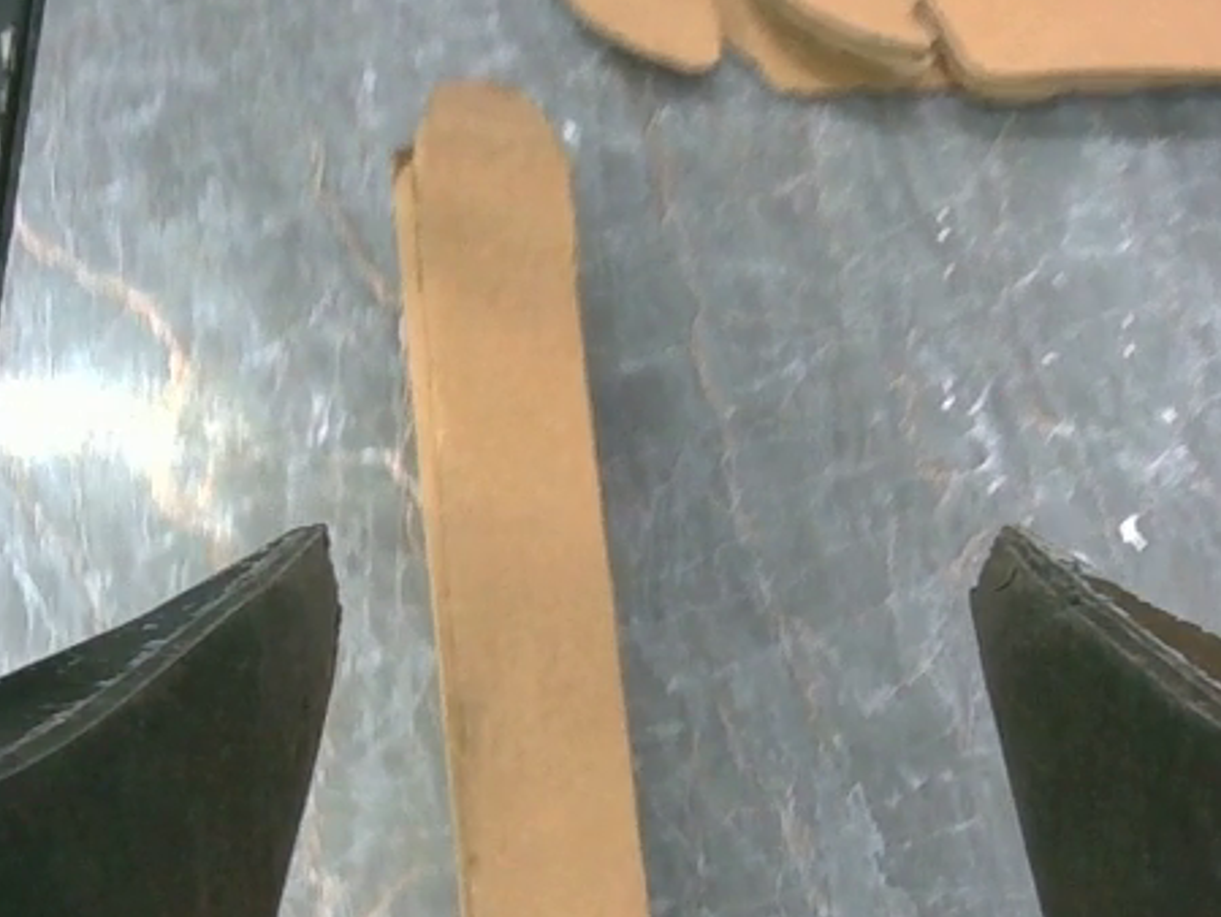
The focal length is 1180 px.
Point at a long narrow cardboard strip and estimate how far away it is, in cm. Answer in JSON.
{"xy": [484, 215], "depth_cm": 21.7}
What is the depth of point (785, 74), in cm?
39.8
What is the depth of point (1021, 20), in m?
0.404
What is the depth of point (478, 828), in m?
0.191
